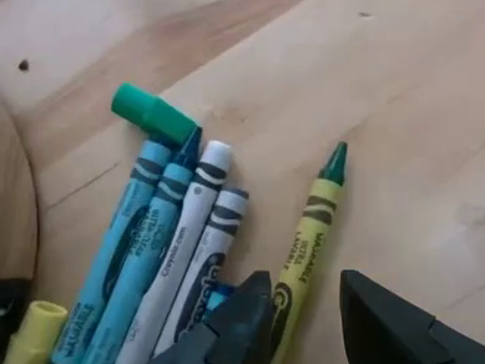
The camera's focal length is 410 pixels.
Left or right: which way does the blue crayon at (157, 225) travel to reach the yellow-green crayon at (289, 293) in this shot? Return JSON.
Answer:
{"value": "right"}
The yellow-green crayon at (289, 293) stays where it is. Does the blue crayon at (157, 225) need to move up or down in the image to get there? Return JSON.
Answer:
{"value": "down"}
